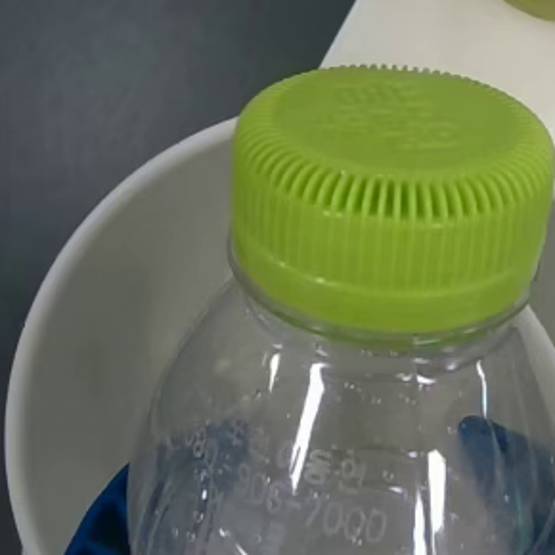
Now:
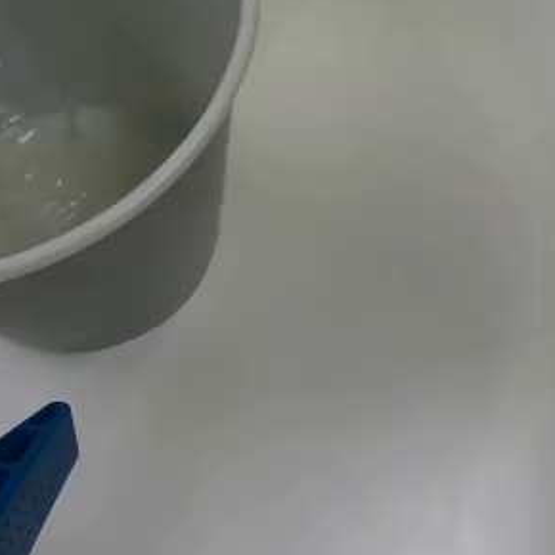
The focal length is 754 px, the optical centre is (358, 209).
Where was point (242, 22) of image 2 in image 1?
out of view
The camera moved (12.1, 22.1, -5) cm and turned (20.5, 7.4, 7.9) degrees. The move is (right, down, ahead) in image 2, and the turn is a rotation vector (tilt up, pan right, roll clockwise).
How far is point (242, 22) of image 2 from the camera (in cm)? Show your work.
In image 1: out of view, so can't triangulate
Depth ≈ 24.9 cm
